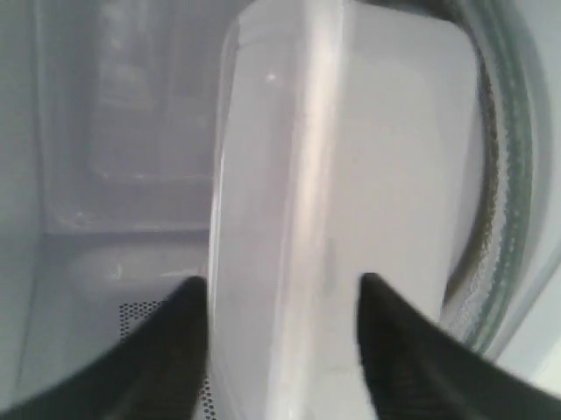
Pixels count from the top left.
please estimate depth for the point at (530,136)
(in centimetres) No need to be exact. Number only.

14

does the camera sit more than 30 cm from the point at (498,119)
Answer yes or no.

No

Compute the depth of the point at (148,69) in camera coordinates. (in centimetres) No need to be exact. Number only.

33

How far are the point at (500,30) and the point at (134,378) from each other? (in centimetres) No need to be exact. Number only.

16

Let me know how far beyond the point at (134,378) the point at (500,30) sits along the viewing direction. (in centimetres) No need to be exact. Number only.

8

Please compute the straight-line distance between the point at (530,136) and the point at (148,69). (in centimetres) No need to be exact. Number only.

27

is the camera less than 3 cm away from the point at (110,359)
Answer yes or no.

No

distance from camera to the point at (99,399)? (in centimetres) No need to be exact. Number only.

7

